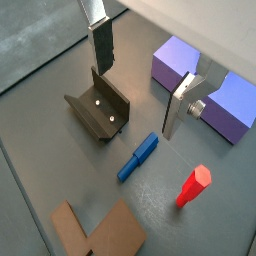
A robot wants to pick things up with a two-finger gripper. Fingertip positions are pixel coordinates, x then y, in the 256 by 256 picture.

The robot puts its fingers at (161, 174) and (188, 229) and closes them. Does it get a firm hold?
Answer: No

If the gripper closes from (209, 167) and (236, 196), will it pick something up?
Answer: No

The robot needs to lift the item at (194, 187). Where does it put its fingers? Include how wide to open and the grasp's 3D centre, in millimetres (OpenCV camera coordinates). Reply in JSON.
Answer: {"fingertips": [[182, 170], [206, 202]], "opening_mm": 43, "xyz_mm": [99, 63, 224]}

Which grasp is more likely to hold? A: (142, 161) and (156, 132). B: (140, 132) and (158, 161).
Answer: B

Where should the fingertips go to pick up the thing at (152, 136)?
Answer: [[130, 149], [145, 168]]

